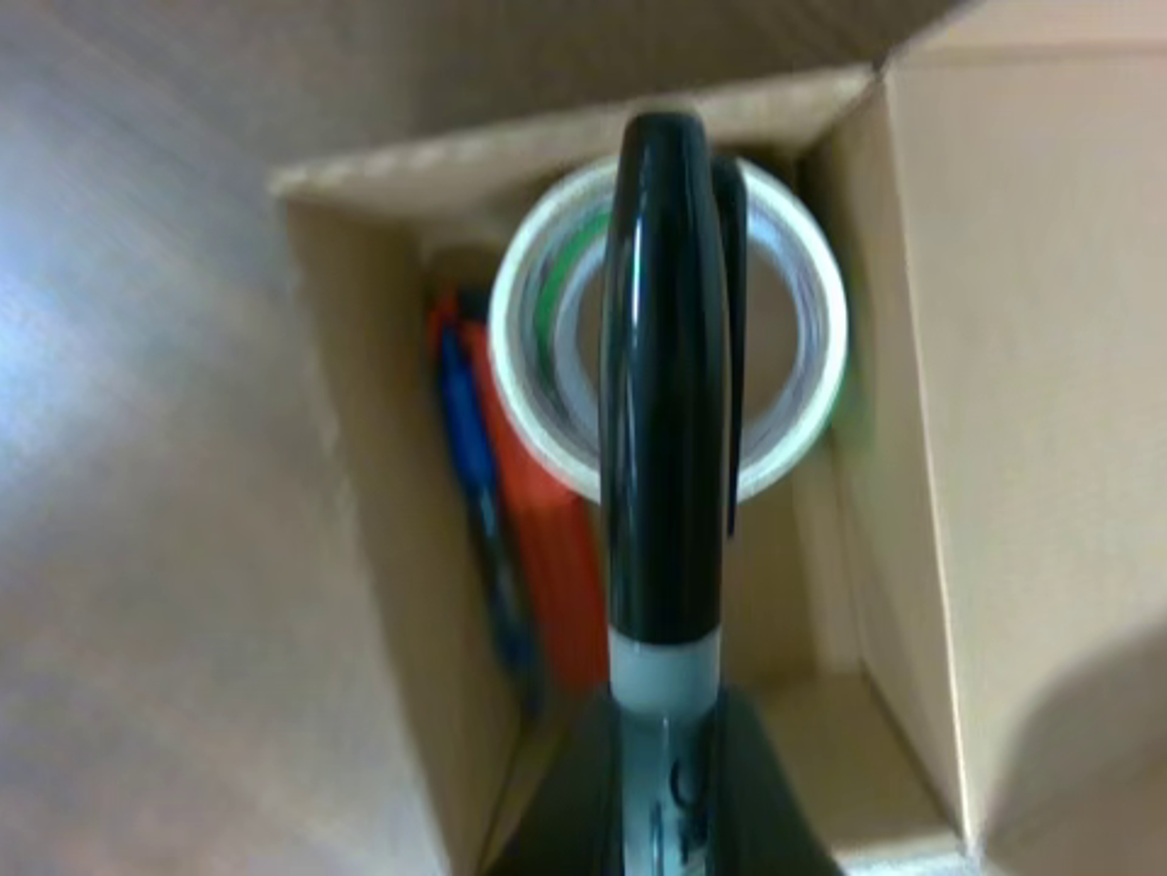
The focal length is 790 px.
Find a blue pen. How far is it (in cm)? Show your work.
Location: (458, 388)
Edges: (443, 326), (532, 715)
Apparent size = √((532 − 443)² + (715 − 326)²) = 399 px
Real size ≈ 14.3 cm
Depth = focal length × real size / apparent size = 790 × 14.3 / 399 = 28.3 cm
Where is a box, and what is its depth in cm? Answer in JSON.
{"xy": [1090, 568], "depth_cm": 19.8}
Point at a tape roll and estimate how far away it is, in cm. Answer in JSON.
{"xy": [548, 271], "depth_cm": 20.9}
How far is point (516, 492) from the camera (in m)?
0.27
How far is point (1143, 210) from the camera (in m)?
0.19
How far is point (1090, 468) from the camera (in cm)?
19.5
